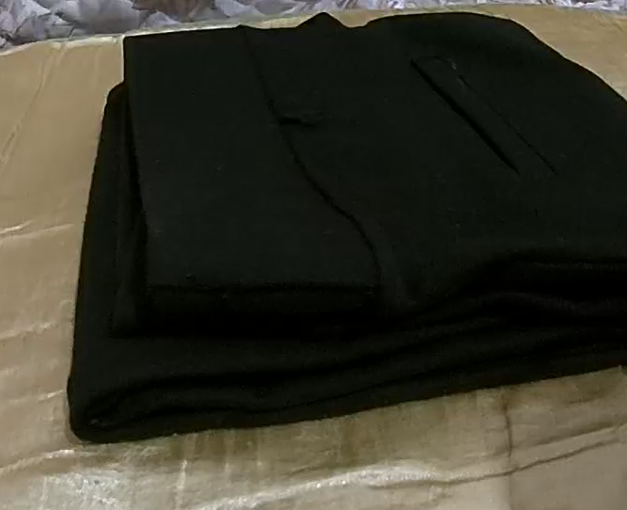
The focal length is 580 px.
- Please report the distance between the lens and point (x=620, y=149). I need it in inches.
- 7.1 in.
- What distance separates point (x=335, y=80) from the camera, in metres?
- 0.211 m.
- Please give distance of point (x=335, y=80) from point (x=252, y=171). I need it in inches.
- 2.7 in.
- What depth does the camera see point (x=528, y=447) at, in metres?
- 0.124 m.
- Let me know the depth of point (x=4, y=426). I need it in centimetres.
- 12.9 cm.
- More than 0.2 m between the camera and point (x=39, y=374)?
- No.
